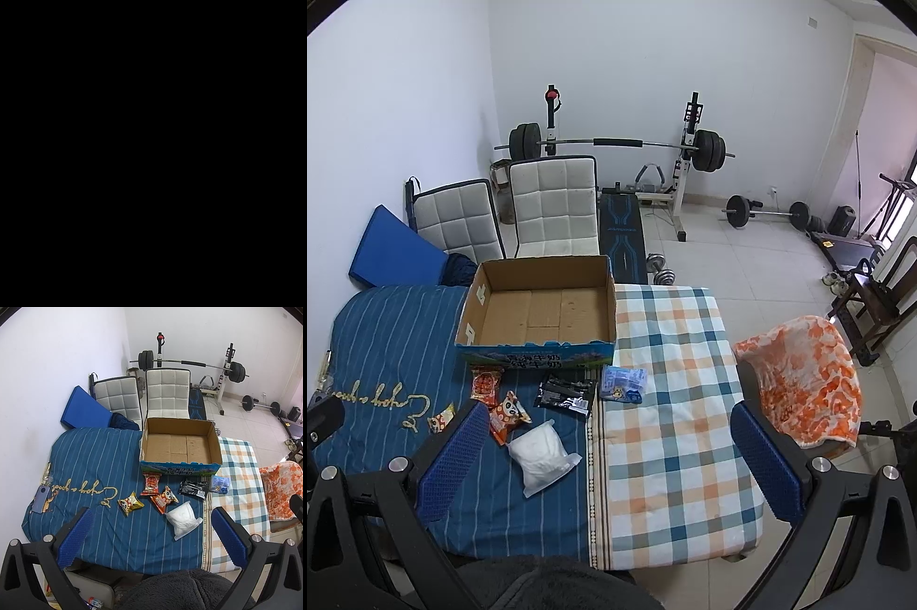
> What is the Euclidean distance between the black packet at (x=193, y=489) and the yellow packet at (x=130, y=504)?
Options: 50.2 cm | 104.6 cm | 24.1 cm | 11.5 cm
24.1 cm
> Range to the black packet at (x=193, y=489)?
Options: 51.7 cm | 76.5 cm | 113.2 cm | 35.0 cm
51.7 cm
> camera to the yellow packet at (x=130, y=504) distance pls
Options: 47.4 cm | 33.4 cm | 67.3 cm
47.4 cm
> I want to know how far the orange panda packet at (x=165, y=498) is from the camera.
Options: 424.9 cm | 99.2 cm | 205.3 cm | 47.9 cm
47.9 cm
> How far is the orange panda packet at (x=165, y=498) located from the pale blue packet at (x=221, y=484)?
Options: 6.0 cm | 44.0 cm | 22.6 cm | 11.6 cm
22.6 cm
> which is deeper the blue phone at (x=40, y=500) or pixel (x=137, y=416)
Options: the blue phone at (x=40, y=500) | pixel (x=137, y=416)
pixel (x=137, y=416)
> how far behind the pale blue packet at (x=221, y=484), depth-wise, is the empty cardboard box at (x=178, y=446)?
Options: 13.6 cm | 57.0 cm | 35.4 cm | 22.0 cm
13.6 cm
